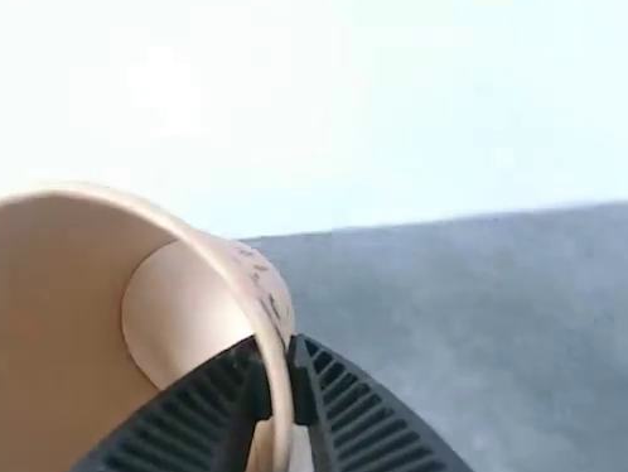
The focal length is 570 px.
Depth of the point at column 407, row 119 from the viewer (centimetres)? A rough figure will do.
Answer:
41cm or so.
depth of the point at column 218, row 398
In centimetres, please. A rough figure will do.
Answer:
11cm from the camera.
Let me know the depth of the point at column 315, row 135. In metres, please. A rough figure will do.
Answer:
It's roughly 0.42m from the lens.
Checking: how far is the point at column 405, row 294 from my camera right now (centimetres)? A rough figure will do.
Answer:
That's 43cm.
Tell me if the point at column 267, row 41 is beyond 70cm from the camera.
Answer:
Nope
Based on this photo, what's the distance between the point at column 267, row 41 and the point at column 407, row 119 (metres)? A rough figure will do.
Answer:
~0.11m
